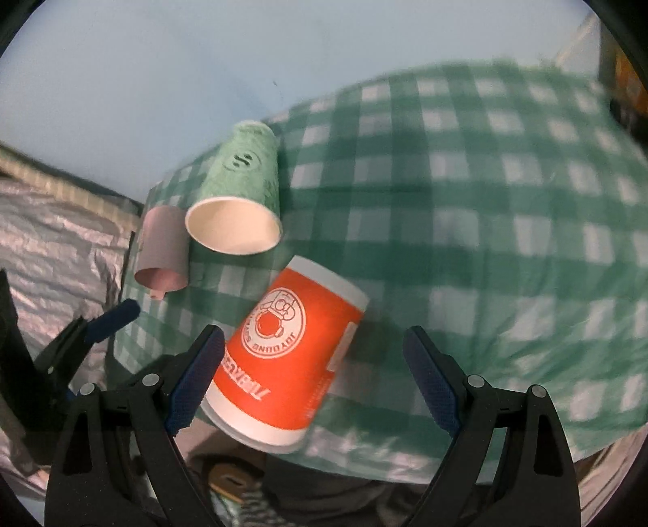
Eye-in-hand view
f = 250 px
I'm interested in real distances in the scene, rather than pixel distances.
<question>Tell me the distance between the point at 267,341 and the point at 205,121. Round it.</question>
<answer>Around 35 cm.</answer>
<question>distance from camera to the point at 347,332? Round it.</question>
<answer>Around 14 cm.</answer>
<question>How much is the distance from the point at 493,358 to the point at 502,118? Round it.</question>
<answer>Around 21 cm.</answer>
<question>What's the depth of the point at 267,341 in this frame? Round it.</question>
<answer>Around 13 cm.</answer>
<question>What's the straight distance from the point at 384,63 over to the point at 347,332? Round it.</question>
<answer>Around 29 cm.</answer>
